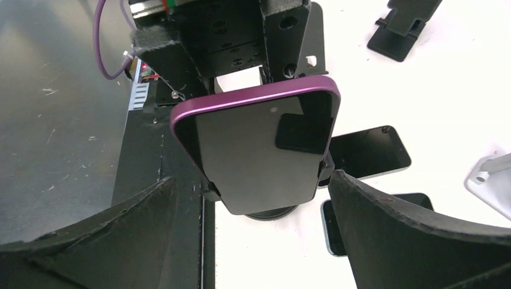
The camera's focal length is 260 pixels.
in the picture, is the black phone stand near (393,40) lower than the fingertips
no
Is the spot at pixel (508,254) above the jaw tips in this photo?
no
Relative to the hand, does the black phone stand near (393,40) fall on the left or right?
right
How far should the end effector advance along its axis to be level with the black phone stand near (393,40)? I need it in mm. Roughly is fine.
~356 millimeters
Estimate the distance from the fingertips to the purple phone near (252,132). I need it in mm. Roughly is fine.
~40 millimeters
